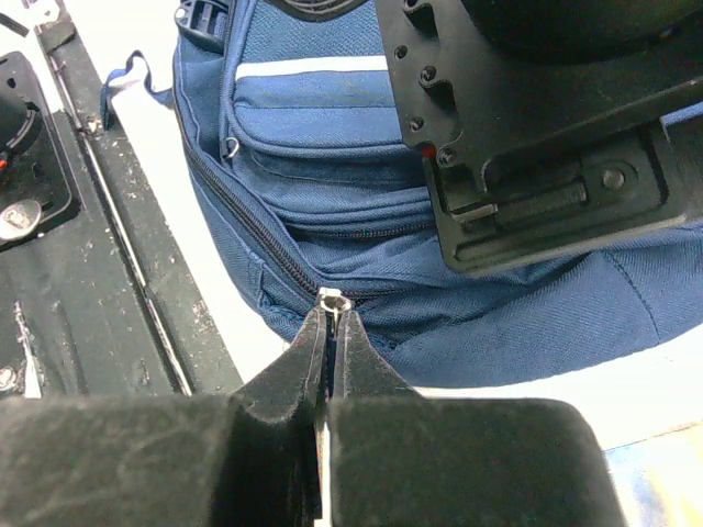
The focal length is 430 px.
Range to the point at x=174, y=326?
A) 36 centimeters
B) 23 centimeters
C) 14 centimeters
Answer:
B
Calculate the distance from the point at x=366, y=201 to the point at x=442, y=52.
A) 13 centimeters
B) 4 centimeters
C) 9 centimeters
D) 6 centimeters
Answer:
C
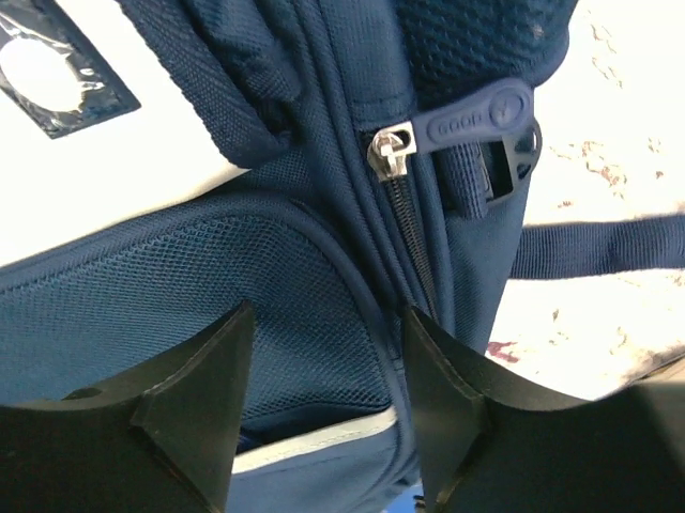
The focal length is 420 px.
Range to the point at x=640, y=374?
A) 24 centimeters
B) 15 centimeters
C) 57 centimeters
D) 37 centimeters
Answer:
A
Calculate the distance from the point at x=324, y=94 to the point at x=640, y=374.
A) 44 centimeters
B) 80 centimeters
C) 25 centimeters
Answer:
C
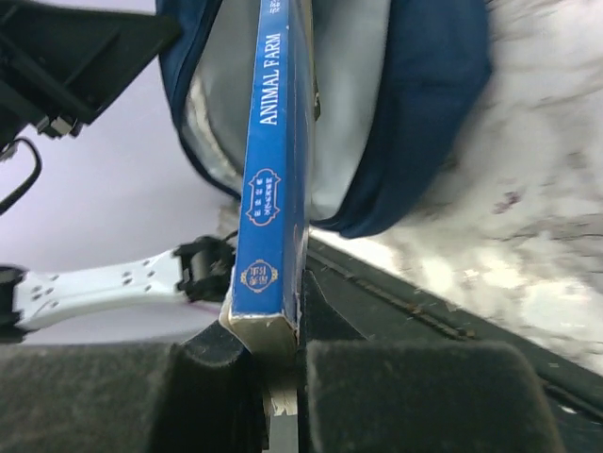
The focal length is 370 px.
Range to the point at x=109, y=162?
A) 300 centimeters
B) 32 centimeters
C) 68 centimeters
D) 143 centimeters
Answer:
C
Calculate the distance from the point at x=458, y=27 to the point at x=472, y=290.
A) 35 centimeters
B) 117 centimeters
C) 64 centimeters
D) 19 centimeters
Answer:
D
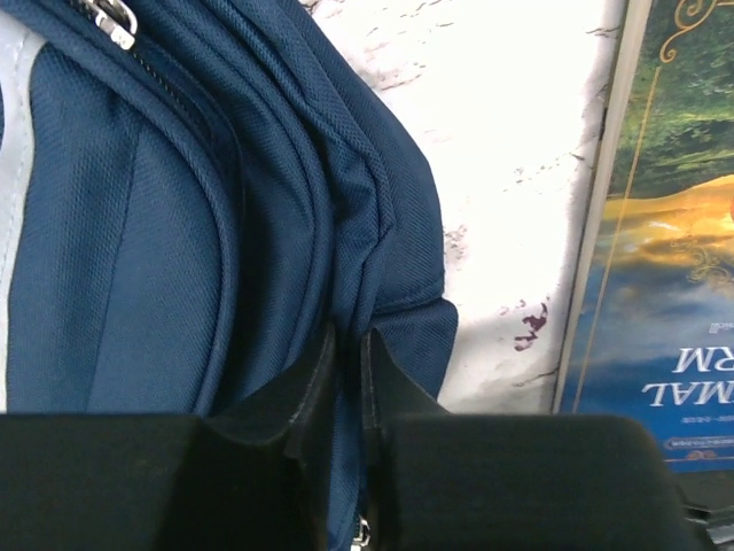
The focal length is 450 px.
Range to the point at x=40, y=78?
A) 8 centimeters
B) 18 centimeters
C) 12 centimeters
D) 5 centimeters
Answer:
C
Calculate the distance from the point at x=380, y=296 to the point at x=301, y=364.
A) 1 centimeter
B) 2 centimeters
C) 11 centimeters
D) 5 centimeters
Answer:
D
